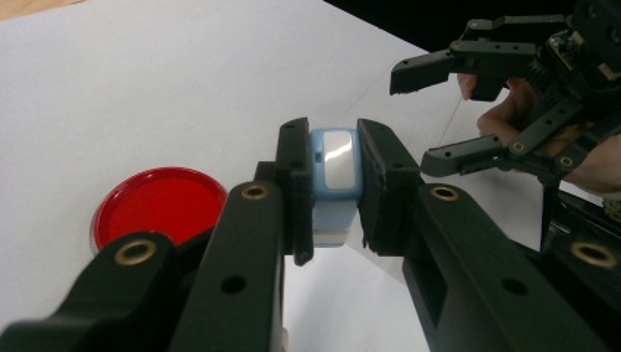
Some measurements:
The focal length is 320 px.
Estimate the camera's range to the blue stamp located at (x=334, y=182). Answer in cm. It's about 10.0 centimetres away.
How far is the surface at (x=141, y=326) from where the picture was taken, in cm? The surface at (x=141, y=326) sits about 5.0 centimetres away.
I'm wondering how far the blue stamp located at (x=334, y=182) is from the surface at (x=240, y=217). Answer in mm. ~39 millimetres
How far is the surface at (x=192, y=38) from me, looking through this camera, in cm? Its depth is about 33.1 centimetres.
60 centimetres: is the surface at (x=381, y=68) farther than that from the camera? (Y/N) N
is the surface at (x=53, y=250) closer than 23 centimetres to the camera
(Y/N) Y
